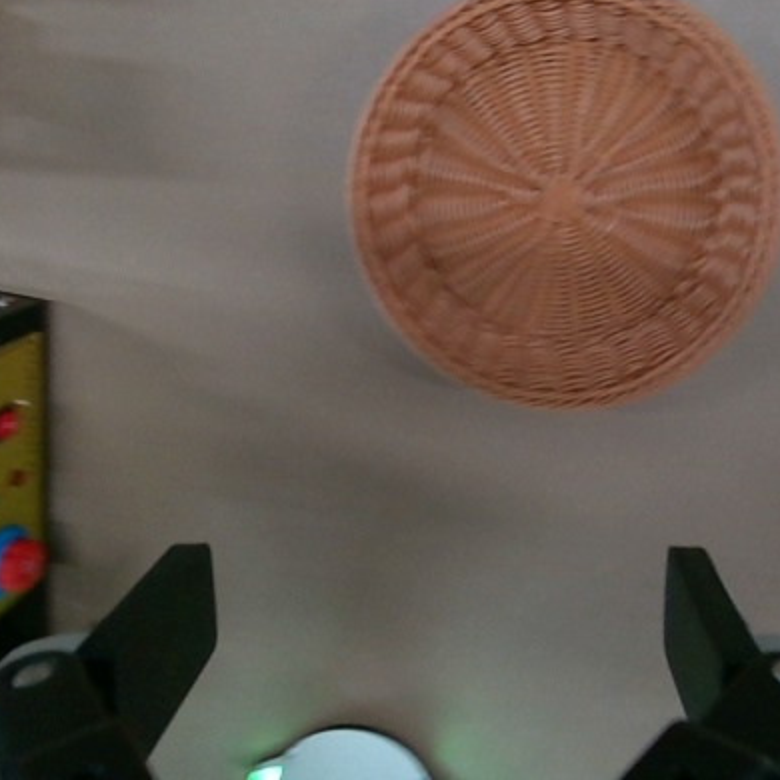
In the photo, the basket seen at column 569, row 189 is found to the right of the gripper.
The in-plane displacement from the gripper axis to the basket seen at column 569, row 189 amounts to 0.06 metres to the right and 0.07 metres up.
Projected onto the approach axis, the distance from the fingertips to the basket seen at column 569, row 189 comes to 0.41 metres.
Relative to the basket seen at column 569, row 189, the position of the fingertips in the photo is lower.
